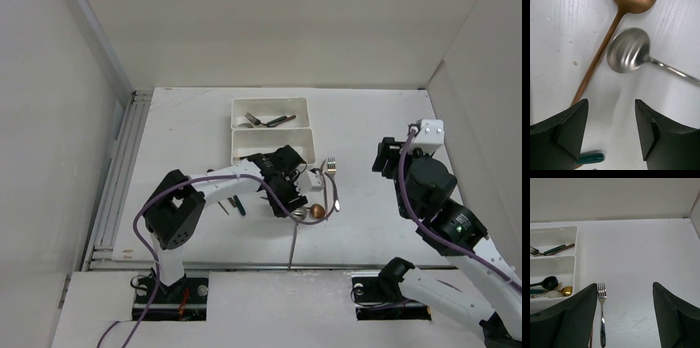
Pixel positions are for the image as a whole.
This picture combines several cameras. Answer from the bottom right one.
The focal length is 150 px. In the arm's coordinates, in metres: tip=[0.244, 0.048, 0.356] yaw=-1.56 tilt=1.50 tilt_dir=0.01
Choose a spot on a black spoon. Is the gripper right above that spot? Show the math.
Black spoon: at (545, 283)
Spot straight below the gripper: (627, 343)
Gap right in the image ≈ -0.262 m
Gap up in the image ≈ 0.166 m
Image right, in the arm's axes = (cos(yaw), sin(yaw)) = (cos(-1.56), sin(-1.56)) = (0.011, -1.000)
Image up, in the arm's axes = (-sin(yaw), cos(yaw)) = (1.000, 0.011)
Move = gap right · image right + gap up · image up = -0.262 · (0.011, -1.000) + 0.166 · (1.000, 0.011) = (0.163, 0.264) m
Goal = tip + move = (0.244, 0.048) + (0.163, 0.264) = (0.407, 0.312) m
Distance to move = √(0.163² + 0.264²) = 0.310 m
Lined up (within 0.02 m)? 0.310 ≥ 0.02, so no
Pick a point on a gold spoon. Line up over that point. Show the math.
Gold spoon: at (566, 290)
Spot straight below the gripper: (627, 343)
Gap right in the image ≈ -0.194 m
Gap up in the image ≈ 0.147 m
Image right, in the arm's axes = (cos(yaw), sin(yaw)) = (cos(-1.56), sin(-1.56)) = (0.011, -1.000)
Image up, in the arm's axes = (-sin(yaw), cos(yaw)) = (1.000, 0.011)
Move = gap right · image right + gap up · image up = -0.194 · (0.011, -1.000) + 0.147 · (1.000, 0.011) = (0.145, 0.196) m
Goal = tip + move = (0.244, 0.048) + (0.145, 0.196) = (0.389, 0.244) m
Distance to move = √(0.145² + 0.196²) = 0.244 m
Lined up before moving (within 0.02 m)? 0.244 ≥ 0.02, so no
